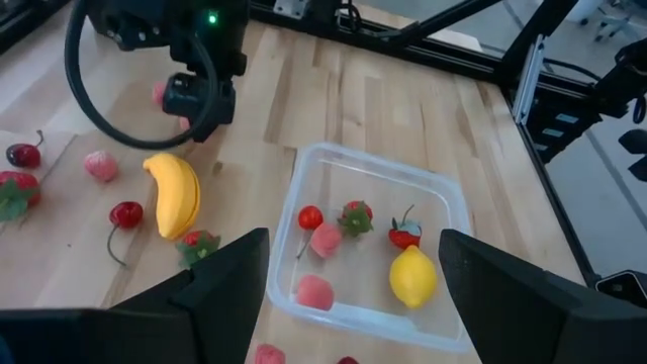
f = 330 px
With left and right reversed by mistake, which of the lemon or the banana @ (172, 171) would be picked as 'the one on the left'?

the lemon

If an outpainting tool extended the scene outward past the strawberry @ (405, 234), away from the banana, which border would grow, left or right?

right

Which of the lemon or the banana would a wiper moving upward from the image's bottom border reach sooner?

the lemon

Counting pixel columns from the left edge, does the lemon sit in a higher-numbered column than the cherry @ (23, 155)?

yes

